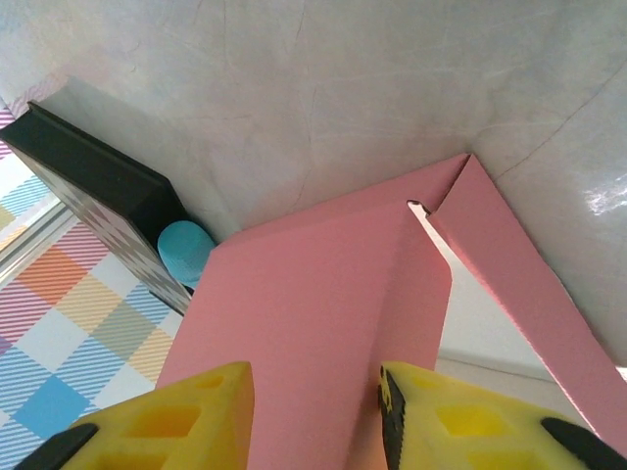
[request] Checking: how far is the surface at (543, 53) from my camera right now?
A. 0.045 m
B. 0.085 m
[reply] B
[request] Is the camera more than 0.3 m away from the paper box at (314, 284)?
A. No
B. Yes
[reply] A
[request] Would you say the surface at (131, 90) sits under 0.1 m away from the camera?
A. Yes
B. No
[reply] B
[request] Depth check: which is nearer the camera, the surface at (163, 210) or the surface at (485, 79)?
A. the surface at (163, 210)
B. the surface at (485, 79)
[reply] B
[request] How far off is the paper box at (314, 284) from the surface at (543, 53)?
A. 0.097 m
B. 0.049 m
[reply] A
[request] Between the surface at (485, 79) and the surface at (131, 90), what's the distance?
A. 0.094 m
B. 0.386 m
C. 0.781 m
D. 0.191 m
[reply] D
